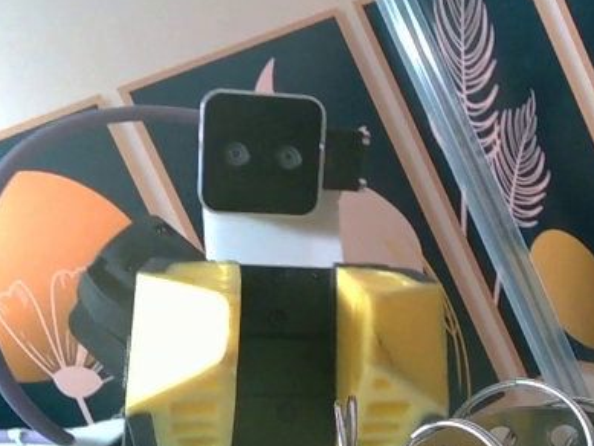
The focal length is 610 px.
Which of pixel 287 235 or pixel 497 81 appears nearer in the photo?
pixel 287 235

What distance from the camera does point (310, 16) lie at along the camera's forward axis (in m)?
0.865

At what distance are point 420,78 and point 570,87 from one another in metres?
0.260

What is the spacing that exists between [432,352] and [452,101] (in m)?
0.776

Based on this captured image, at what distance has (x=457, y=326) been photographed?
863 millimetres

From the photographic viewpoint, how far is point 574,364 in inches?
33.50

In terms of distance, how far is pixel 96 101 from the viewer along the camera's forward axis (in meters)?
0.800

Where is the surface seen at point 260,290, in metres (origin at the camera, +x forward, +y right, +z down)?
(0.204, -0.012, 0.023)

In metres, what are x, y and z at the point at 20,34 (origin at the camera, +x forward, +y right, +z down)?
(0.788, -0.342, -0.233)

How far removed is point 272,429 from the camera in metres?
0.189

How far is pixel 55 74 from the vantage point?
79.3cm

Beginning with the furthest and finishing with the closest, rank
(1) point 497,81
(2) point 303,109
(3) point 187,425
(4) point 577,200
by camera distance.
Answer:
1. (1) point 497,81
2. (4) point 577,200
3. (2) point 303,109
4. (3) point 187,425

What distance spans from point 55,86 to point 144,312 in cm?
72.9

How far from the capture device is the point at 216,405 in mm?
132

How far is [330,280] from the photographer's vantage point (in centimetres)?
20.3

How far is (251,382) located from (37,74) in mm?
710

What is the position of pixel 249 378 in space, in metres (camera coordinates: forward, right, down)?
(0.195, -0.015, 0.051)

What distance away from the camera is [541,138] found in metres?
0.727

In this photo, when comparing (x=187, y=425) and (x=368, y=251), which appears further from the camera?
(x=368, y=251)

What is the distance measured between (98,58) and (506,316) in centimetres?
66.8

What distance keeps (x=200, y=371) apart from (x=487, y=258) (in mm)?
815

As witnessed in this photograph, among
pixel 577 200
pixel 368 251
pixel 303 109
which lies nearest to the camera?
pixel 303 109

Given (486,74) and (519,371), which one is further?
(519,371)
